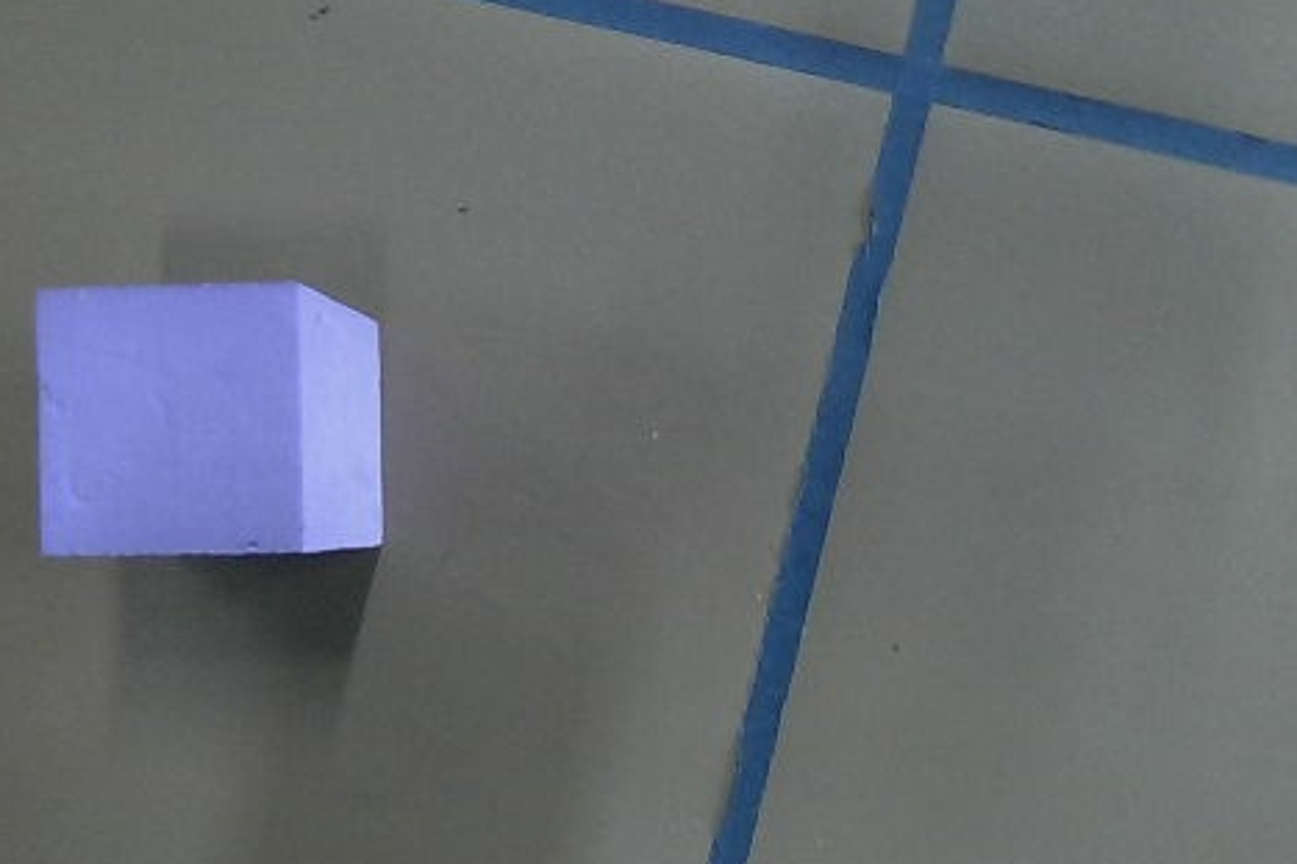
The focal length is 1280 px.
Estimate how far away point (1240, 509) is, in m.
0.336
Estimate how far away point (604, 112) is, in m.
0.340
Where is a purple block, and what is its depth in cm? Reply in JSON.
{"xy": [206, 418], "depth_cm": 28.3}
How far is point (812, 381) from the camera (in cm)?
33.9
